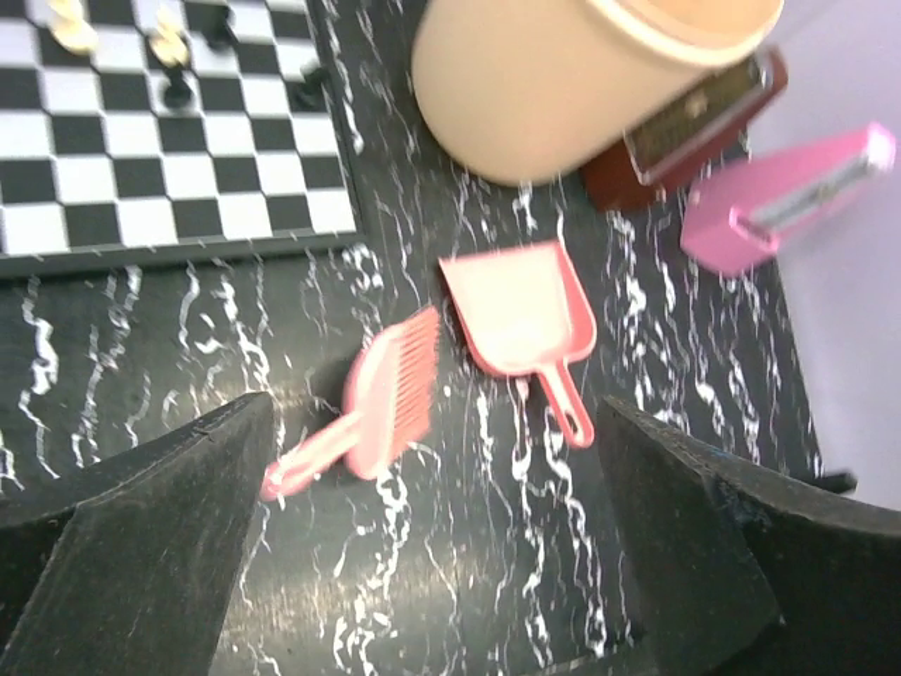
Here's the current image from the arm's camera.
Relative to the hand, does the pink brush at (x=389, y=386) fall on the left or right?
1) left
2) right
1

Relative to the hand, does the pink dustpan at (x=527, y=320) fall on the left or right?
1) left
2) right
2

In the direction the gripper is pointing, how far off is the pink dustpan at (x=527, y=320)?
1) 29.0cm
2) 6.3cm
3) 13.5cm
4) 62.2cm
1

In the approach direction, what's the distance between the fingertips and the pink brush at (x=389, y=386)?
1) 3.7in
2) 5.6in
2

